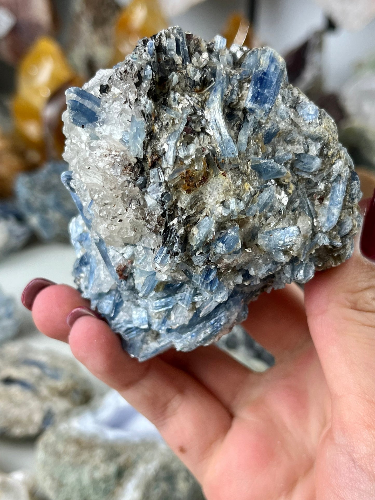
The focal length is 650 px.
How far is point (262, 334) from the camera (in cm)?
24.7
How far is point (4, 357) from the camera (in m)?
0.315
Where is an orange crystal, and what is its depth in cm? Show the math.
Location: (38, 87)
Endpoints: (25, 139), (51, 38)
Size in pixels = √((51 - 25)² + (139 - 38)²) = 104 px
True size ≈ 7.3 cm
Depth = focal length × true size / size in pixels = 650 × 7.3 / 104 = 45.6 cm
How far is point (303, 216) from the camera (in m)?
0.178
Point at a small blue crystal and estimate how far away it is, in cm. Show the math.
Location: (265, 83)
Endpoints: (256, 117), (274, 50)
Size in pixels = √((274 - 256)² + (117 - 50)²) = 69 px
True size ≈ 1.8 cm
Depth = focal length × true size / size in pixels = 650 × 1.8 / 69 = 17.0 cm
